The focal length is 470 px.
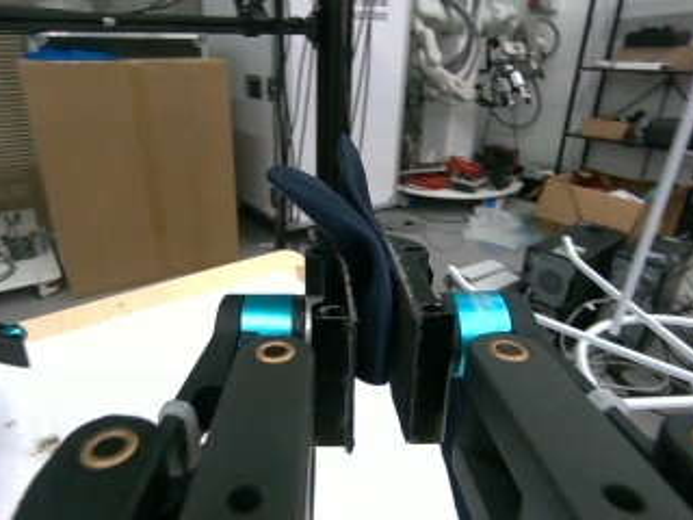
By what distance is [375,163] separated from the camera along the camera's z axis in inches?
105.74

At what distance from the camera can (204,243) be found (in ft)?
6.89

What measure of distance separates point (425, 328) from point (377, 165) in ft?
8.79

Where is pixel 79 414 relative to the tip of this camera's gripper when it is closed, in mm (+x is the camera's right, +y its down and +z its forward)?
(-245, 135, 298)

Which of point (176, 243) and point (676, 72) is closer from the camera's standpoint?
point (176, 243)

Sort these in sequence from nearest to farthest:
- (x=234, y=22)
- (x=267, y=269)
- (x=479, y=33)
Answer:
(x=267, y=269) → (x=234, y=22) → (x=479, y=33)

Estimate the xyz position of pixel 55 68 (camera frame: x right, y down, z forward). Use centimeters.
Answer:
(-98.4, -64.8, 151.1)

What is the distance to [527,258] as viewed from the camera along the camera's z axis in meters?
1.60

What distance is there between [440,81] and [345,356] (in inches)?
113.46

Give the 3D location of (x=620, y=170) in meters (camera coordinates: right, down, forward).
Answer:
(1.619, -0.535, 2.897)

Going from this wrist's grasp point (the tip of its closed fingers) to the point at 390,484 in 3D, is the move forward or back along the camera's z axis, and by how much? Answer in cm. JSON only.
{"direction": "forward", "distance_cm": 25.2}

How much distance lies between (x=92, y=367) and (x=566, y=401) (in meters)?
0.51

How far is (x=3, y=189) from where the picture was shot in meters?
2.09

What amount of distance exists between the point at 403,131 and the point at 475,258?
1123mm

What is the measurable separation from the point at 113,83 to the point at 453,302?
1896 mm

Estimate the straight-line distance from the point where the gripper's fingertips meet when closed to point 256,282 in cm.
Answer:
56.5

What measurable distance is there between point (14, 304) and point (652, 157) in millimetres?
3271

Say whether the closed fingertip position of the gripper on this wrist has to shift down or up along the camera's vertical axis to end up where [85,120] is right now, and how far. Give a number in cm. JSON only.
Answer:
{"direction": "up", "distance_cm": 51.0}

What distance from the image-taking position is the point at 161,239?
196.1 cm

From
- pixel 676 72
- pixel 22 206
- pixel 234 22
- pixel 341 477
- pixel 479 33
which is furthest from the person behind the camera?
pixel 479 33

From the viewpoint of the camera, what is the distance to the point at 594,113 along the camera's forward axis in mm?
3020

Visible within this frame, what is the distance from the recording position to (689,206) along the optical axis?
245.1 centimetres

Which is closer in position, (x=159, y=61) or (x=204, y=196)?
(x=159, y=61)

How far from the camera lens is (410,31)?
261.7cm

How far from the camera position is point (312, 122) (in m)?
1.58

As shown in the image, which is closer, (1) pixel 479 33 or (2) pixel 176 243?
(2) pixel 176 243

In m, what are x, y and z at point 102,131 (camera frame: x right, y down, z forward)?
(-0.901, -0.477, 1.672)
